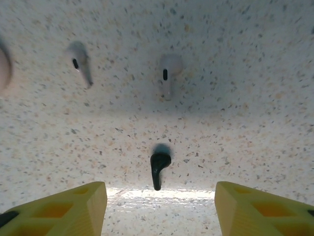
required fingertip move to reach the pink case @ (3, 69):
12.5 cm to the left, 4.2 cm up and 8.5 cm forward
